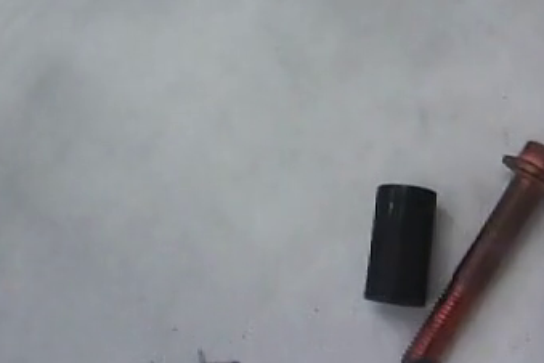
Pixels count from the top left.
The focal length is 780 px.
At full length, the sleeve measures close to three centimetres.
The breadth of the sleeve is about two centimetres.
Measured in 3D, the distance from the white cloth seen at (34, 69) to the bolt seen at (487, 251) is seventeen centimetres.
The camera is separated from the sleeve by twenty-two centimetres.
Of the white cloth and the bolt, the one with the larger depth is the white cloth.
